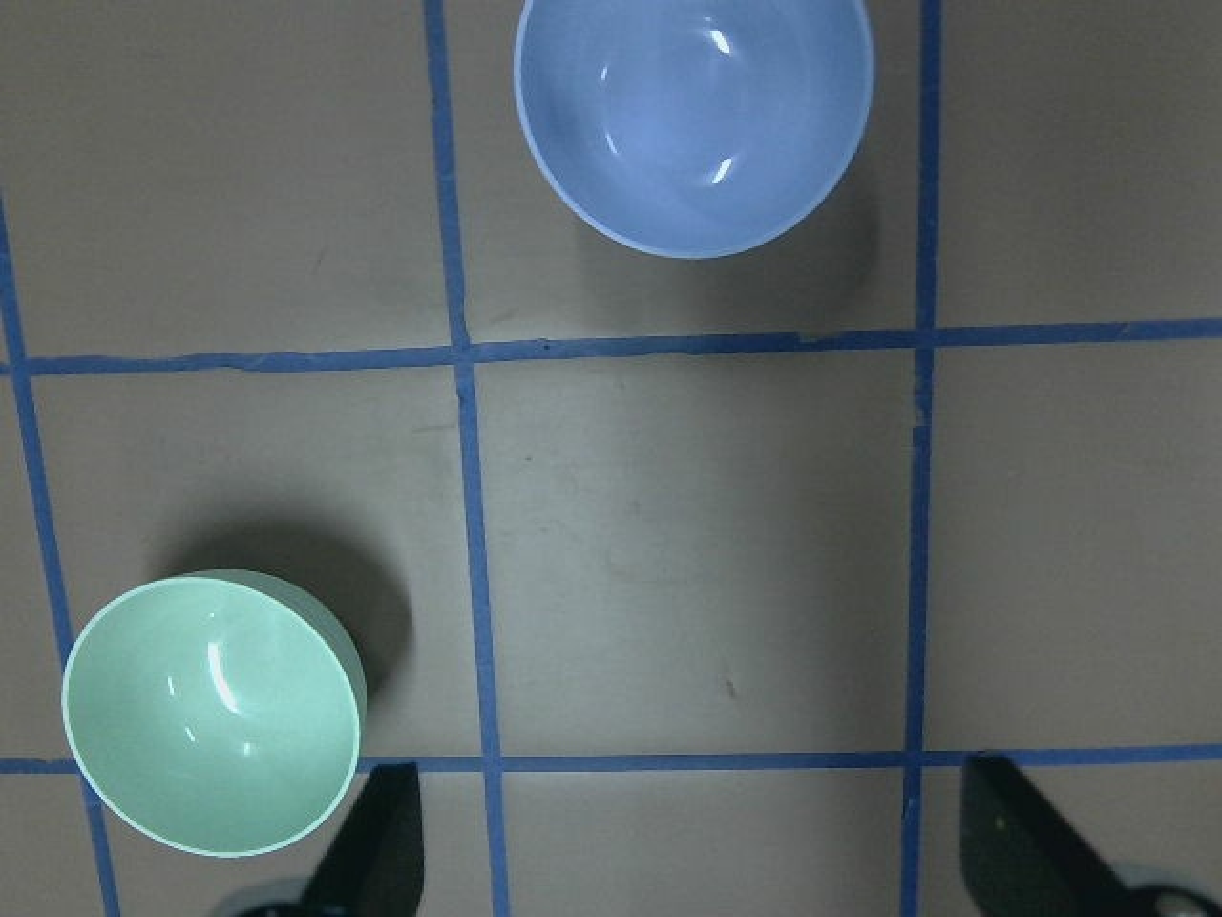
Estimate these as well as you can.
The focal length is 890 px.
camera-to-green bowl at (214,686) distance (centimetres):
50.0
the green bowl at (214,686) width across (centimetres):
14.4
